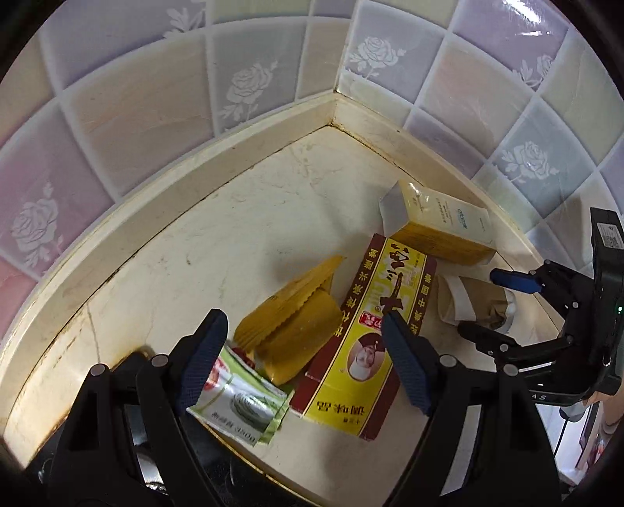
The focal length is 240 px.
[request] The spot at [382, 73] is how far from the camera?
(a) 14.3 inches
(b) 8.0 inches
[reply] (b) 8.0 inches
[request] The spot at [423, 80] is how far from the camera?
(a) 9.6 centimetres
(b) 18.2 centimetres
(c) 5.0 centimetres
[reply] (b) 18.2 centimetres
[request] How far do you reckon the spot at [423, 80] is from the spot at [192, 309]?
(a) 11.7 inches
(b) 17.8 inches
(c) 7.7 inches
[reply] (a) 11.7 inches
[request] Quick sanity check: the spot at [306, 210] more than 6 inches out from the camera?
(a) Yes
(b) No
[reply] (a) Yes
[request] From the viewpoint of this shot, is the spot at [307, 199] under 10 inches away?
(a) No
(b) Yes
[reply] (b) Yes
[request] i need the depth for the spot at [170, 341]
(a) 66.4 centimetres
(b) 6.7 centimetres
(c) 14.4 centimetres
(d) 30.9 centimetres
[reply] (c) 14.4 centimetres
